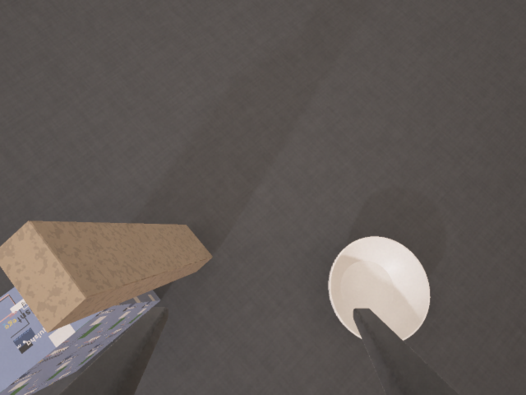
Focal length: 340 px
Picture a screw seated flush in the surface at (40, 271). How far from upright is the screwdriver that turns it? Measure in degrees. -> 16 degrees
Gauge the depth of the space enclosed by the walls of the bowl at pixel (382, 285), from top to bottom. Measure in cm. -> 3cm
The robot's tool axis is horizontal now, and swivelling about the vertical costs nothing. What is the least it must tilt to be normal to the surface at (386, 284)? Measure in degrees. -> 90 degrees
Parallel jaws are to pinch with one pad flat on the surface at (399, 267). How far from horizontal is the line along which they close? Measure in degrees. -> 40 degrees
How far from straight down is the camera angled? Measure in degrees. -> 16 degrees
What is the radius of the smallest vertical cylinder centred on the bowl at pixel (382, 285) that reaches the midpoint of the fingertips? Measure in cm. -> 13cm
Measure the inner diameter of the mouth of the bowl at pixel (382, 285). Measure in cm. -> 10cm
